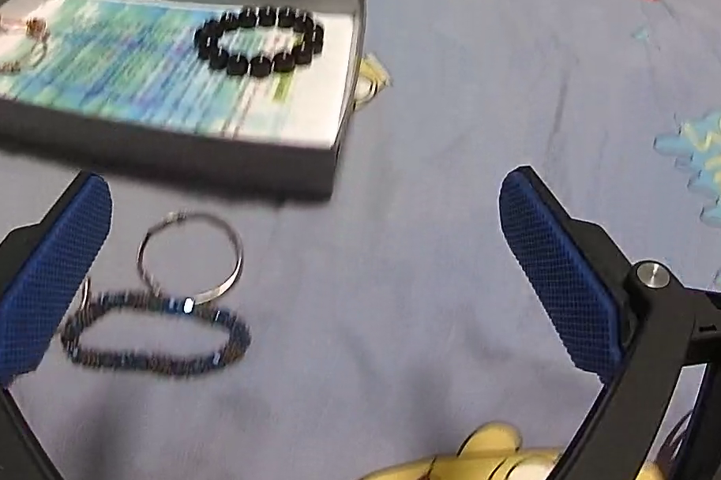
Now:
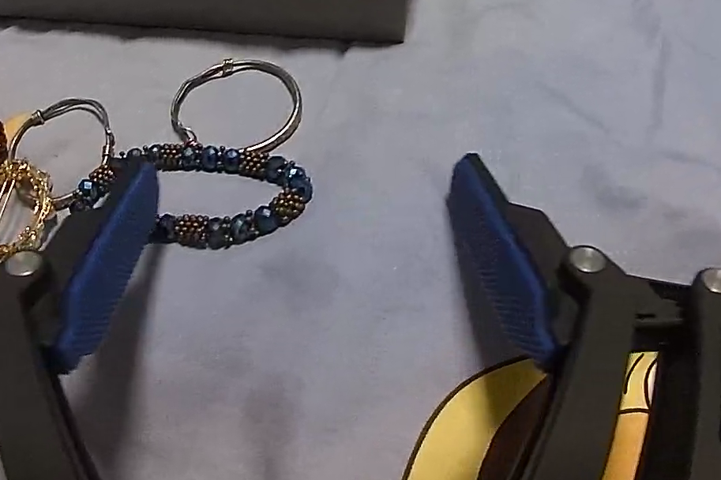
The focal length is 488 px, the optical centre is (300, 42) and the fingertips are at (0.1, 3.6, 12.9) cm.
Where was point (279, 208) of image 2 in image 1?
[226, 352]
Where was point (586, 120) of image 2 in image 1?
[479, 283]
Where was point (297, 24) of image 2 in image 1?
[239, 177]
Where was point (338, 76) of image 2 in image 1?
[274, 233]
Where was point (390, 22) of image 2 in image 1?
[319, 182]
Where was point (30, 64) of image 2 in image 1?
[9, 192]
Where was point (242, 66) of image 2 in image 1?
[193, 215]
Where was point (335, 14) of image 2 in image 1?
[272, 174]
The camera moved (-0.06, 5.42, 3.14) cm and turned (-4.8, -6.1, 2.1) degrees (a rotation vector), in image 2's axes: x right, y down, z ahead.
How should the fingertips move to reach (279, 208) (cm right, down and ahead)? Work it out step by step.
Match in image 1: (226, 352)
Lens distortion: too large to triangulate
Depth ~ 12.6 cm
Right of the camera ~ -0.6 cm
Down from the camera ~ 4.5 cm
Offset = (right, down, depth) - fingertips = (-0.6, 4.5, 12.6) - (0.1, 3.6, 12.9) = (-0.7, 0.9, -0.3) cm
Between the fingers? yes
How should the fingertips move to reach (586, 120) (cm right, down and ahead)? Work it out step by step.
Match in image 1: (479, 283)
Lens distortion: too large to triangulate
Depth ~ 14.1 cm
Right of the camera ~ 9.6 cm
Down from the camera ~ 2.6 cm
Offset = (right, down, depth) - fingertips = (9.6, 2.6, 14.1) - (0.1, 3.6, 12.9) = (9.5, -1.0, 1.2) cm
Between the fingers? no
